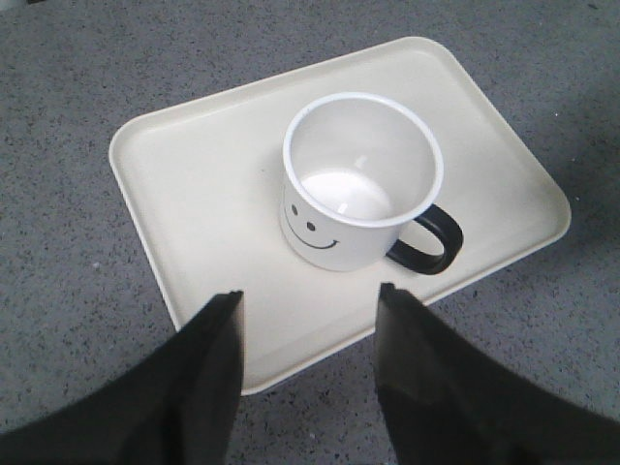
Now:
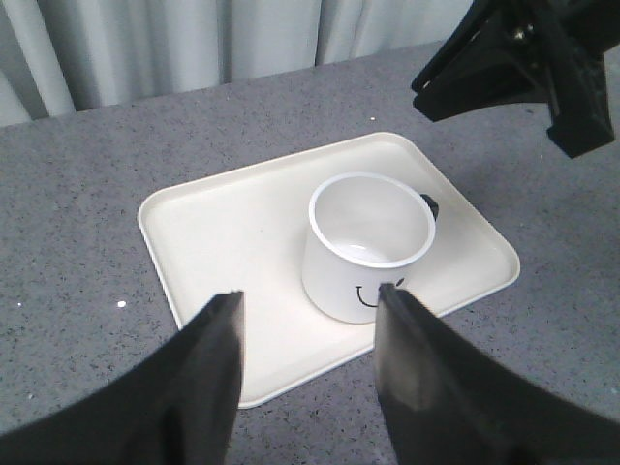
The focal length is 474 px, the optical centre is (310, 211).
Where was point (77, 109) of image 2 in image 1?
[27, 2]
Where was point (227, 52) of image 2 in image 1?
out of view
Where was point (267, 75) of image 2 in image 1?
out of view
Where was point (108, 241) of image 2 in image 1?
[75, 183]
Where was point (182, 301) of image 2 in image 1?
[168, 263]
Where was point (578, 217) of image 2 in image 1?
out of view
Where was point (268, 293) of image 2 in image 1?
[271, 250]
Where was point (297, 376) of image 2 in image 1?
[305, 353]
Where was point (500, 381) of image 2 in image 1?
on the gripper
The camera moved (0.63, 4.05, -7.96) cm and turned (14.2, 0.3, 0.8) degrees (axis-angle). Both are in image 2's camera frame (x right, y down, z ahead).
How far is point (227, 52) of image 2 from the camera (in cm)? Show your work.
In image 1: out of view, so can't triangulate
Depth ~ 60.5 cm
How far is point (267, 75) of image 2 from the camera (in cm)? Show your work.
In image 1: out of view, so can't triangulate
Depth ~ 63.2 cm
